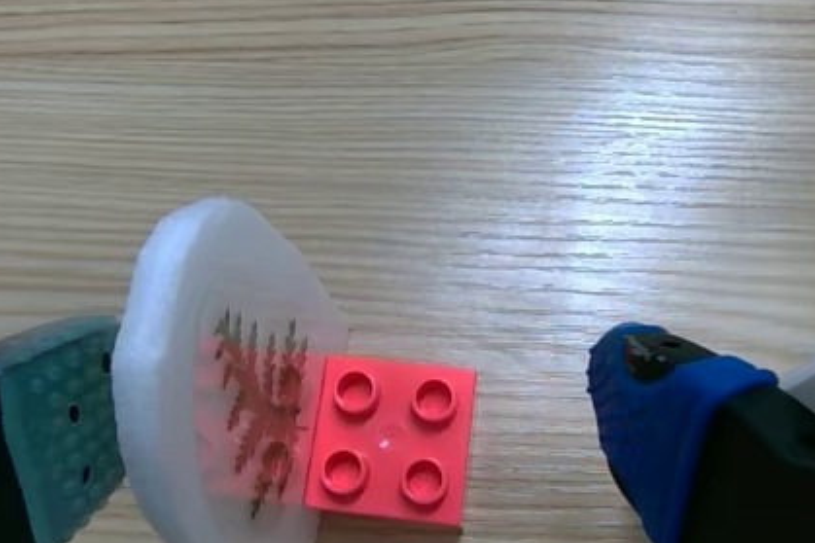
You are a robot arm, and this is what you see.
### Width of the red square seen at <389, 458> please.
around 3.2 cm

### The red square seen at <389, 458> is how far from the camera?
around 15.6 cm

